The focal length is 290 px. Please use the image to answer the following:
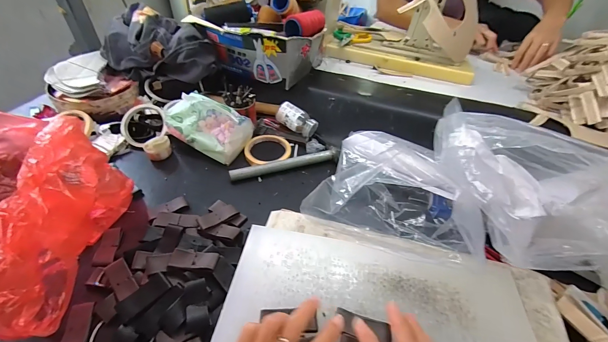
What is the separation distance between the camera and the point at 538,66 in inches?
26.98

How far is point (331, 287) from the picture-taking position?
356 millimetres

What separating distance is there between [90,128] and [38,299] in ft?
1.229

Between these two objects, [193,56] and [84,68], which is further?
[84,68]

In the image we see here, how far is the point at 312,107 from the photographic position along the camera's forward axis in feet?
2.116

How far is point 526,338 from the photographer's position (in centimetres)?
32.5

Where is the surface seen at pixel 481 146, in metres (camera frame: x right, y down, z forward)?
(0.204, -0.028, 0.329)

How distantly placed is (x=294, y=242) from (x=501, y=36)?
233.1 cm

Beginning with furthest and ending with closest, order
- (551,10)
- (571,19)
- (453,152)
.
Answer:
(571,19) > (551,10) > (453,152)

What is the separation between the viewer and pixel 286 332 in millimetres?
263

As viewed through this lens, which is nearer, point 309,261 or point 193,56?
point 309,261

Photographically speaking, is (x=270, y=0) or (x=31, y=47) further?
(x=31, y=47)

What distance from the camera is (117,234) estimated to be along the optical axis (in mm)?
429

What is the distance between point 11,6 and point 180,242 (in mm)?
1453

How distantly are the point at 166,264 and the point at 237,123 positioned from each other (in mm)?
276

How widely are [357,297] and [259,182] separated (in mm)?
278

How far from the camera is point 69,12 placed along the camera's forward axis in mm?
693

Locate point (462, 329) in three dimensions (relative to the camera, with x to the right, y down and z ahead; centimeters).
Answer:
(18.4, 18.4, 33.1)

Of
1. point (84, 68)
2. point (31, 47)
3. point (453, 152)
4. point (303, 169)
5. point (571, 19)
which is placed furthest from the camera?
point (571, 19)

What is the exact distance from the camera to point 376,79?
0.714 meters

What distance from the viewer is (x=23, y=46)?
1.212 metres

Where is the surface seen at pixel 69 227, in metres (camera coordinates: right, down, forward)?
(-0.262, 0.063, 0.319)

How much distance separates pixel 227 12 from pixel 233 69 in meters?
0.115
